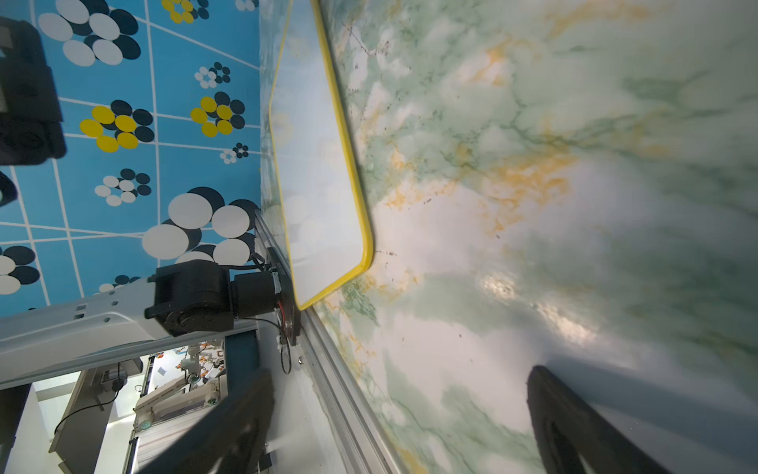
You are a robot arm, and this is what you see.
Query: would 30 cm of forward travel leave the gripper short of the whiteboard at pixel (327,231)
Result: Nope
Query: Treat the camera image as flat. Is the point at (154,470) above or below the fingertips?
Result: Below
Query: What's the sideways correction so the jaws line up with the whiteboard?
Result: 5.8 cm left
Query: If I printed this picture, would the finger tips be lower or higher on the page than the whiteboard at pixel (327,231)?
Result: Lower
